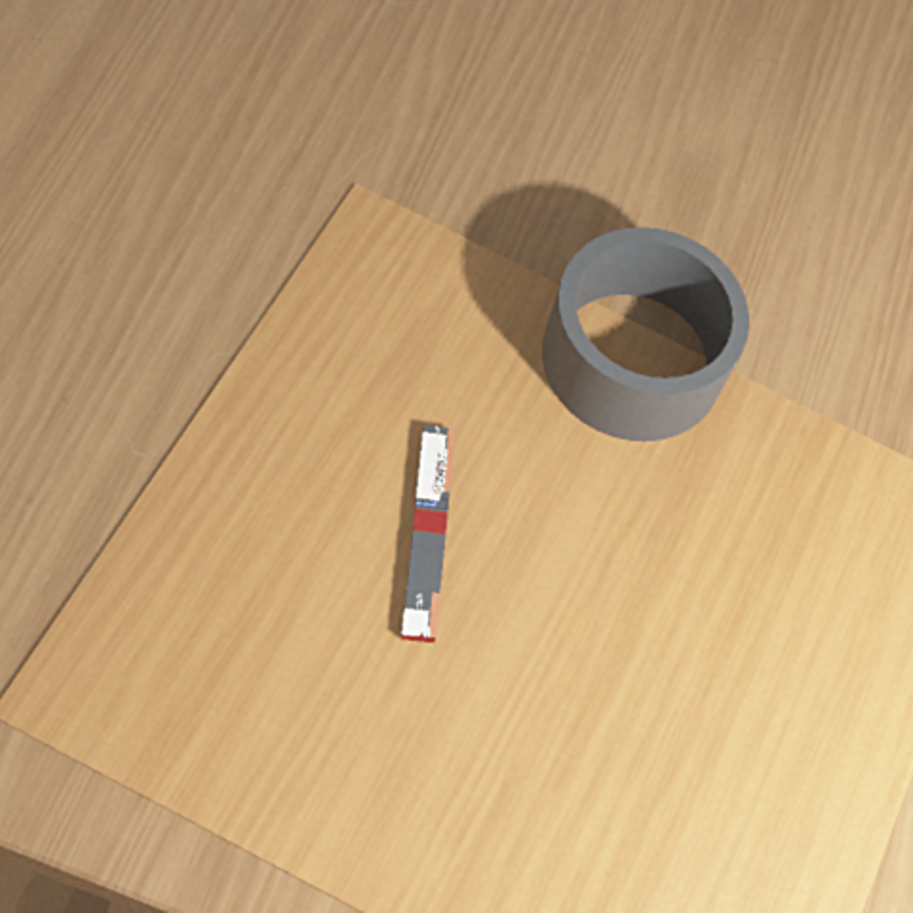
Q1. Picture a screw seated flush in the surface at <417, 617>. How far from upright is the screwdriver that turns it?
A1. Approximately 0°.

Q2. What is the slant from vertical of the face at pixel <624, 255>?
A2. Approximately 0°.

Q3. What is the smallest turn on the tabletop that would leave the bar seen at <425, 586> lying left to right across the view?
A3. Approximately 85°.

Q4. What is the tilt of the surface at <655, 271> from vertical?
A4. Approximately 0°.

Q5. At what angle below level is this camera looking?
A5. Approximately 62°.

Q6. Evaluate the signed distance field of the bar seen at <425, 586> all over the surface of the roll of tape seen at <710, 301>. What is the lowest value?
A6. Approximately 5.6 cm.

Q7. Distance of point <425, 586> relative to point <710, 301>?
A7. Approximately 20.3 cm.

